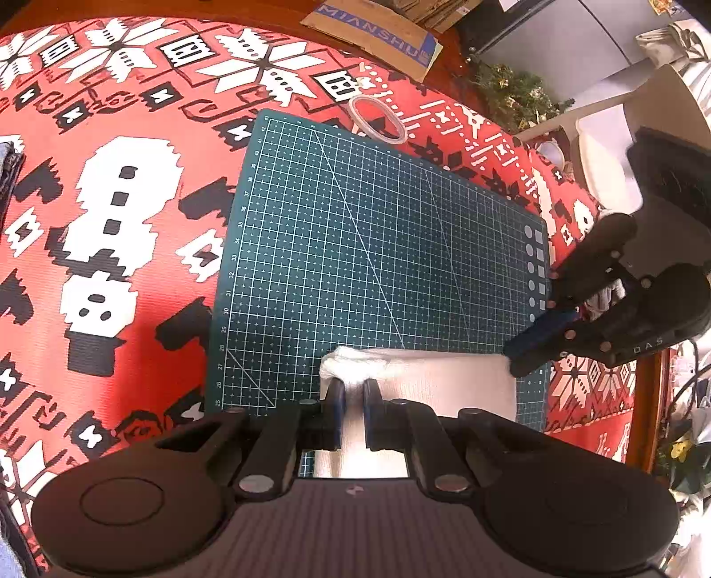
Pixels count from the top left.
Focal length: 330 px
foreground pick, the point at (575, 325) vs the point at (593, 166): point at (575, 325)
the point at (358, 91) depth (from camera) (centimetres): 23.1
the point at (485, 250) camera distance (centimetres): 26.4
